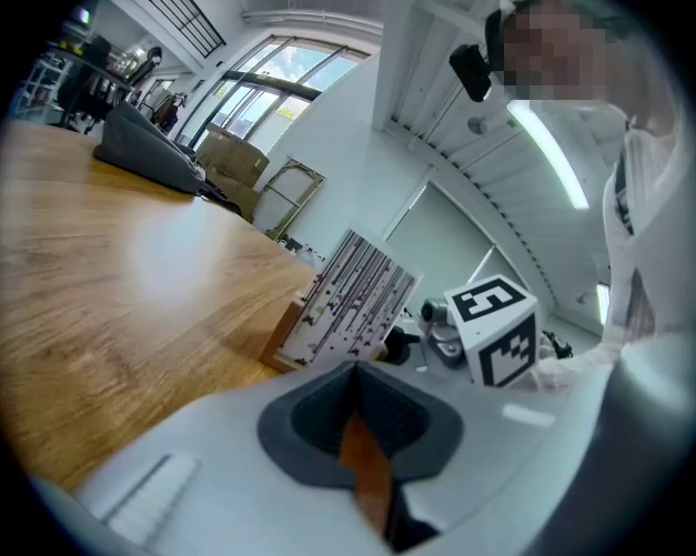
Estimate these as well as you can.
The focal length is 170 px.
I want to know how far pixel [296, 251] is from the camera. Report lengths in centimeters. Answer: 236.0 cm
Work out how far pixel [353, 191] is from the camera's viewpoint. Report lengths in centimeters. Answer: 236.0 cm
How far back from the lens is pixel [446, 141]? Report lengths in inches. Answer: 71.3 in
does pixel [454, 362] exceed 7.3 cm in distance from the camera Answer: yep
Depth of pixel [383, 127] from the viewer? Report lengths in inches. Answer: 81.9 in
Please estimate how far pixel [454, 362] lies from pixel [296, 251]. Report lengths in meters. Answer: 2.440 m
